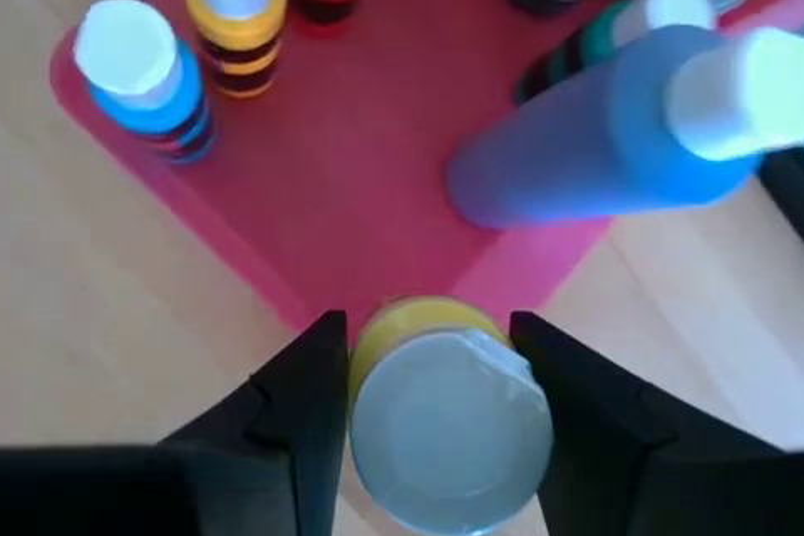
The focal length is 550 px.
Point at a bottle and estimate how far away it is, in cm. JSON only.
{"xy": [644, 138], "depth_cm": 14.0}
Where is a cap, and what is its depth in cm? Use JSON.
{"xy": [756, 91], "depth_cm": 11.7}
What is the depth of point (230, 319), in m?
0.25
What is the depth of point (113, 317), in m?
0.24
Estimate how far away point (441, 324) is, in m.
0.09
